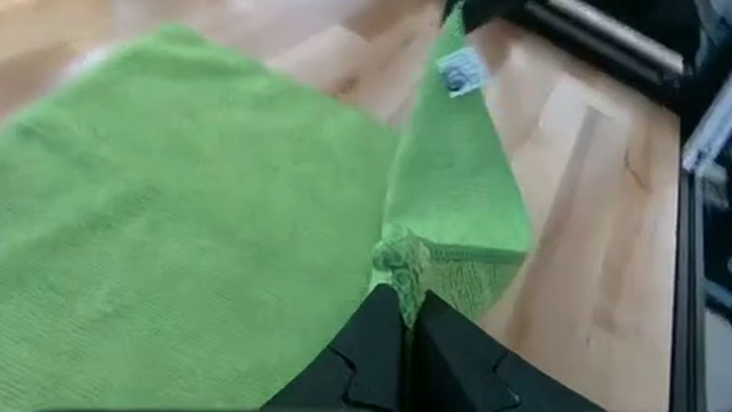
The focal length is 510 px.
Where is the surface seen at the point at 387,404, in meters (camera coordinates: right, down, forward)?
(0.003, 0.024, 0.060)

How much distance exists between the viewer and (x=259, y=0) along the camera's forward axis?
0.408 metres

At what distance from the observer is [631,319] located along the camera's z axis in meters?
0.299

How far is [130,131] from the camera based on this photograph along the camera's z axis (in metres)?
0.270

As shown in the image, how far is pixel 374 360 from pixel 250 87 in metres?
0.285

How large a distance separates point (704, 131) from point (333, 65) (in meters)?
0.344

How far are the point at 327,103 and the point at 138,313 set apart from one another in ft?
0.626

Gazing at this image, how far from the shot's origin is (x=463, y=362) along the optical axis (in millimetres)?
70

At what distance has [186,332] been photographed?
0.206m

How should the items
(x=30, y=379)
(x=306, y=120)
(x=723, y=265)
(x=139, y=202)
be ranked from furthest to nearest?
(x=723, y=265) > (x=306, y=120) > (x=139, y=202) > (x=30, y=379)

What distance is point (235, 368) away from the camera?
0.666ft

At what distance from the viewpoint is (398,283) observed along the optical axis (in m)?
0.100

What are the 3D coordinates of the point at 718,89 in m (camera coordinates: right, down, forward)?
(0.346, -0.114, 0.501)

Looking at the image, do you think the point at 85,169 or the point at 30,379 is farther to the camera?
the point at 85,169

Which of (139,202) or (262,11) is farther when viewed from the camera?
(262,11)

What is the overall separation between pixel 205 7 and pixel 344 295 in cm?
25.3

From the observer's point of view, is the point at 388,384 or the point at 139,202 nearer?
the point at 388,384

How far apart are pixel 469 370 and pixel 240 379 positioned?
0.505 feet

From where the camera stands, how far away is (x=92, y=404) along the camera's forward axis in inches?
6.95

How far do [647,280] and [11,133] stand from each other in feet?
1.225

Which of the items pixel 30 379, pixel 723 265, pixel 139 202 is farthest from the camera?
pixel 723 265

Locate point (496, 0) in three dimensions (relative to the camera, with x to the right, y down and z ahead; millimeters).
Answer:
(73, -114, 288)

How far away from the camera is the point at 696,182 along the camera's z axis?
0.446 m
